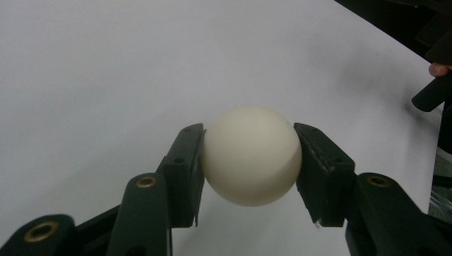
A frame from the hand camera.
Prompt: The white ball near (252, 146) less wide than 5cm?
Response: yes

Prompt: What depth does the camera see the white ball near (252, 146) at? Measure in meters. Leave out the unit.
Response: 0.070

